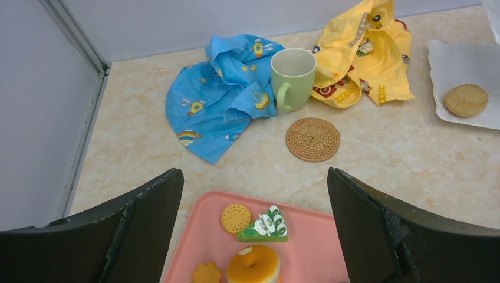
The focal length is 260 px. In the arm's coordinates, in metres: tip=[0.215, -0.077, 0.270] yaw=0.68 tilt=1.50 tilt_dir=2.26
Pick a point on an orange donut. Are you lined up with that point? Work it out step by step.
Orange donut: at (254, 265)
Going straight down, the gripper lands at: (268, 257)
Error right in the image: about -0.018 m
Error up in the image: about -0.008 m
Image right, in the arm's axes = (cos(yaw), sin(yaw)) = (cos(0.68), sin(0.68)) = (0.778, 0.629)
Image up, in the arm's axes = (-sin(yaw), cos(yaw)) = (-0.629, 0.778)
Move = error right * image right + error up * image up = -0.018 * (0.778, 0.629) + (-0.008) * (-0.629, 0.778) = (-0.009, -0.018) m
Target = tip + move = (0.215, -0.077) + (-0.009, -0.018) = (0.206, -0.095) m
Length of the move = sqrt((-0.009)^2 + (-0.018)^2) = 0.02012 m
Lined up (within 0.02 m)? 0.02012 >= 0.02, so no
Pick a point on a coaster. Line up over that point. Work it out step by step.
Coaster: at (313, 135)
Going straight down, the gripper lands at: (268, 257)
Error right in the image: about 0.088 m
Error up in the image: about 0.218 m
Image right, in the arm's axes = (cos(yaw), sin(yaw)) = (cos(0.68), sin(0.68)) = (0.778, 0.629)
Image up, in the arm's axes = (-sin(yaw), cos(yaw)) = (-0.629, 0.778)
Move = error right * image right + error up * image up = 0.088 * (0.778, 0.629) + 0.218 * (-0.629, 0.778) = (-0.069, 0.225) m
Target = tip + move = (0.215, -0.077) + (-0.069, 0.225) = (0.146, 0.148) m
Length of the move = sqrt((-0.069)^2 + 0.225^2) = 0.235 m
Lined up already (within 0.02 m)? 0.235 >= 0.02, so no
